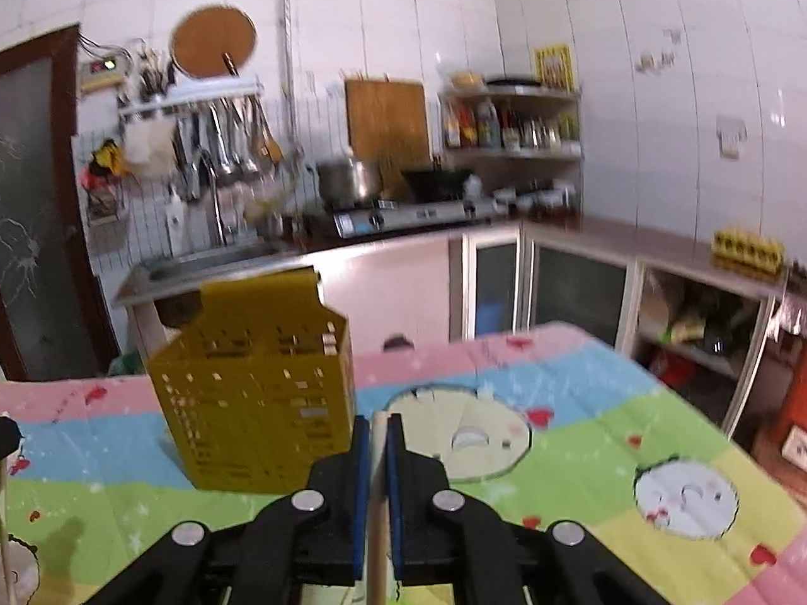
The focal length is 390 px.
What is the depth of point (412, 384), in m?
0.429
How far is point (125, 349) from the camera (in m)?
1.458
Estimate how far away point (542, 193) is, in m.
1.742
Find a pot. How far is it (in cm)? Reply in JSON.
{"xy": [347, 182], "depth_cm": 131.9}
